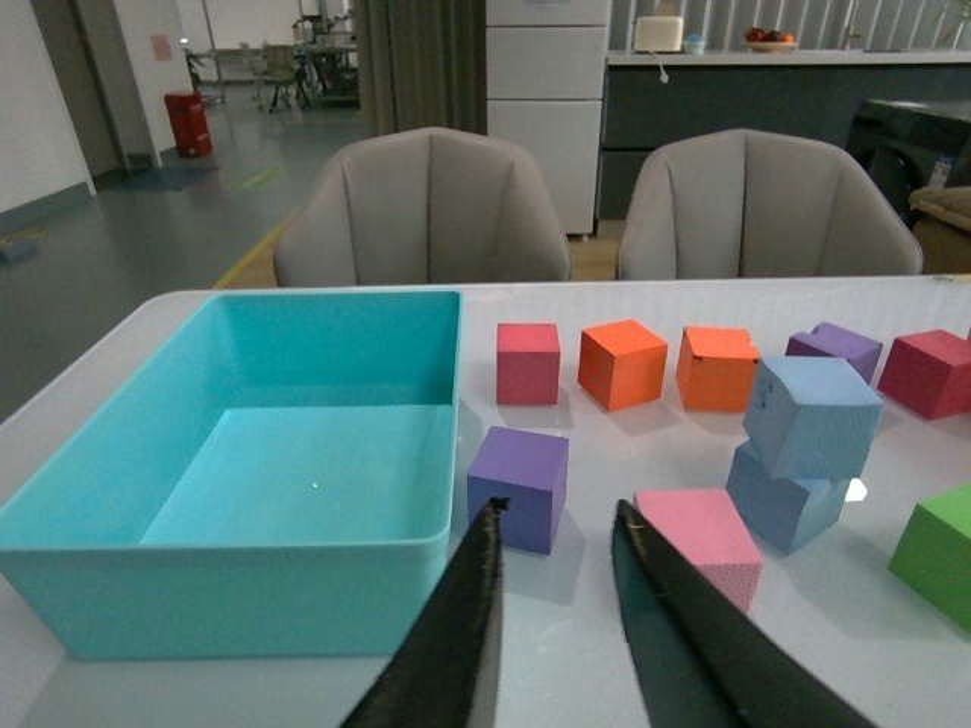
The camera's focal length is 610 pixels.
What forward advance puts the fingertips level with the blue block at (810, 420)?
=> 0.226 m
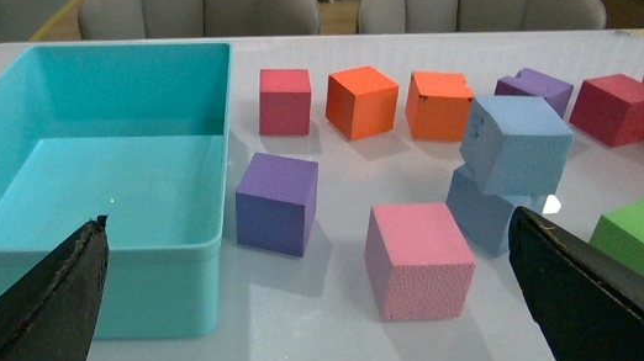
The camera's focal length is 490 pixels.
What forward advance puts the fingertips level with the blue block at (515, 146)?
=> 0.227 m
